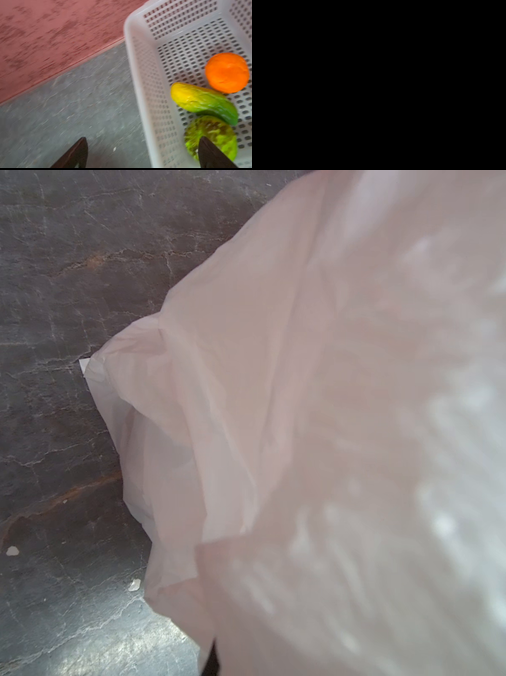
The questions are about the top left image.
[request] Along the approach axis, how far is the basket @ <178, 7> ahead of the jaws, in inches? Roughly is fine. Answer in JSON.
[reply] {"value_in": 11}
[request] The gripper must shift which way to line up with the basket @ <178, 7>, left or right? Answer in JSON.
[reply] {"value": "right"}
